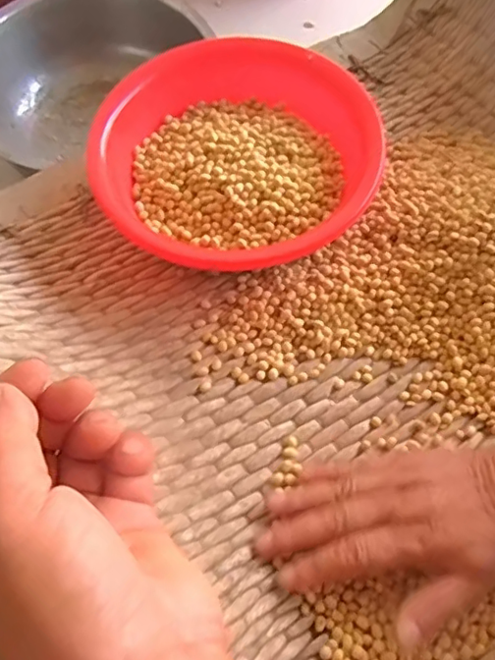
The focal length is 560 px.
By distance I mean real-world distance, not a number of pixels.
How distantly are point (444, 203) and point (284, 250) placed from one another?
152mm

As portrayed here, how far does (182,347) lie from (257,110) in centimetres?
22.9

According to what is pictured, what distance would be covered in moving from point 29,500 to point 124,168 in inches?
13.60

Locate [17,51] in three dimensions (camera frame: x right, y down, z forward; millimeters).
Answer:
(-382, -462, 931)

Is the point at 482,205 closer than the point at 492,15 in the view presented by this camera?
Yes

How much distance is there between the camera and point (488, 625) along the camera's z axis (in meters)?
0.34

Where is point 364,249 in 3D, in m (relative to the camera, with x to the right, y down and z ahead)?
(0.095, -0.065, 0.454)

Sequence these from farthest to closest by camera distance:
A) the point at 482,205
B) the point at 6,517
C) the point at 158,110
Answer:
1. the point at 158,110
2. the point at 482,205
3. the point at 6,517

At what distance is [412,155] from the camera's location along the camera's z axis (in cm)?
50.8

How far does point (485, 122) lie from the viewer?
1.700ft

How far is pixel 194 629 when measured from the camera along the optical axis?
17.3 cm

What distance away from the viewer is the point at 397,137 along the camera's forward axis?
20.76 inches

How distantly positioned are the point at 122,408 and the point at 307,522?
13.8 centimetres

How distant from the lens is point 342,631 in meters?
0.34

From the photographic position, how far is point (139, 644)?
0.516ft

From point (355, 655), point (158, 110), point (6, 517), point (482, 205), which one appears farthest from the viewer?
point (158, 110)

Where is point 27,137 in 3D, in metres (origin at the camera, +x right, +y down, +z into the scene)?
(-0.368, -0.323, 0.941)

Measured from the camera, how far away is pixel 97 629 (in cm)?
15.3

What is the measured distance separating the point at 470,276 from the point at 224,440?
22.2cm

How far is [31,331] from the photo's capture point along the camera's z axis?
1.285ft

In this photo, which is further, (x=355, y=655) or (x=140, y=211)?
(x=140, y=211)

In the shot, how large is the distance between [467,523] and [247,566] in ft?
0.43
